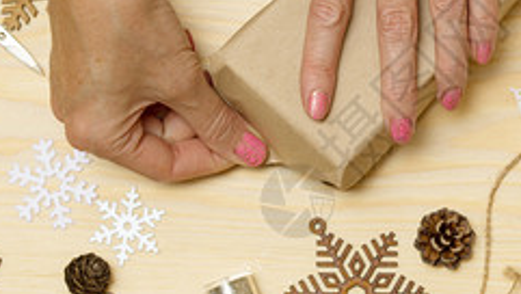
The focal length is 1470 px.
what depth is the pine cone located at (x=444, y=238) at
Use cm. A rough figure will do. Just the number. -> 66
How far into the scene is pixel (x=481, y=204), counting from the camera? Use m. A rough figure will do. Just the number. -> 0.67
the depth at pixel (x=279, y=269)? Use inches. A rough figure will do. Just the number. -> 26
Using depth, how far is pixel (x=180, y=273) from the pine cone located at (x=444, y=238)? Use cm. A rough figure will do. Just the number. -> 12
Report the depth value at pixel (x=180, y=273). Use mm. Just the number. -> 670
